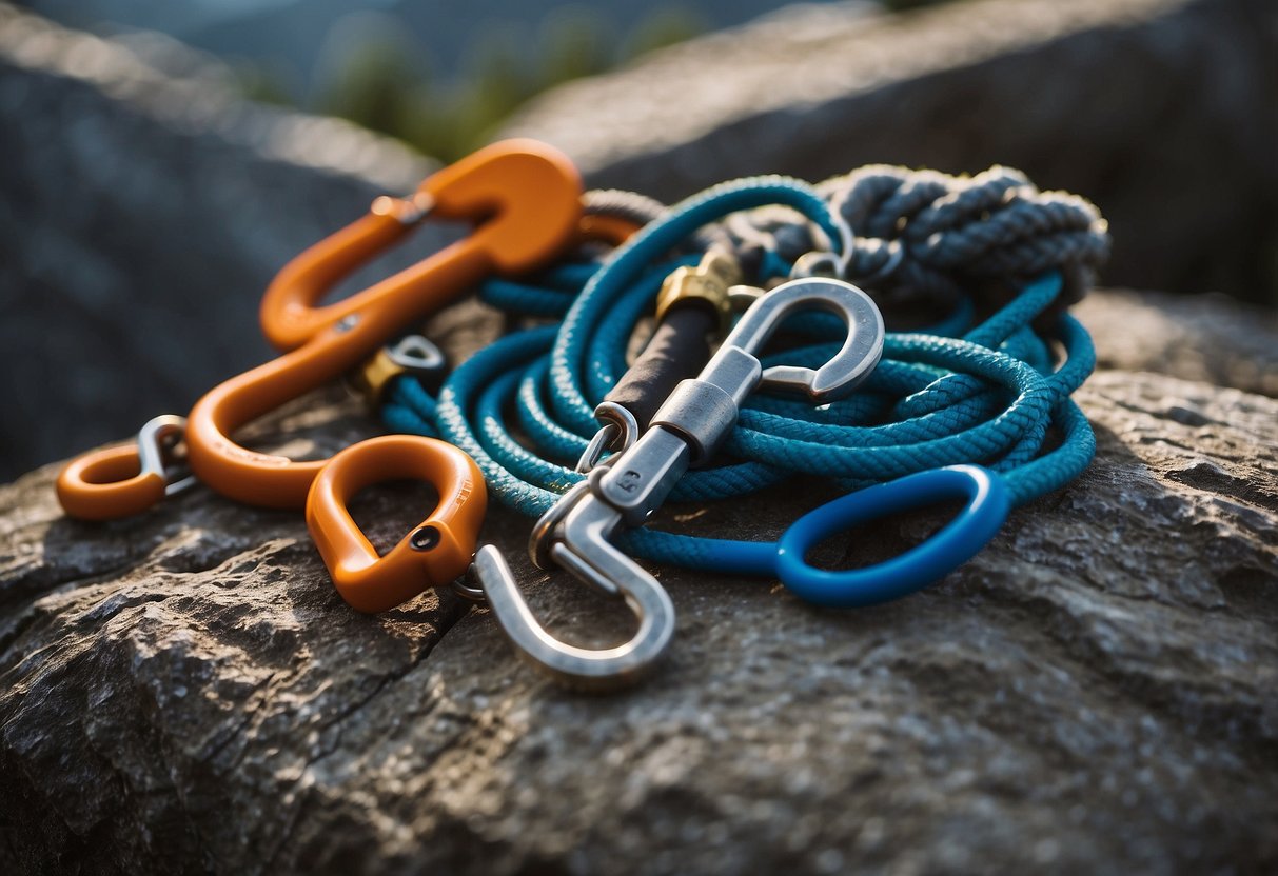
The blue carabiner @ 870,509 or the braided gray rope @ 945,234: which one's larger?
the braided gray rope
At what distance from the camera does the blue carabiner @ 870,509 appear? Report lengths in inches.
14.9 in
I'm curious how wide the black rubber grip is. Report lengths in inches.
0.6 in
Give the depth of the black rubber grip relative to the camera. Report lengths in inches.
16.5 in
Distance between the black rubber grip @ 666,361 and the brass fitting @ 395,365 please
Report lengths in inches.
4.8 in
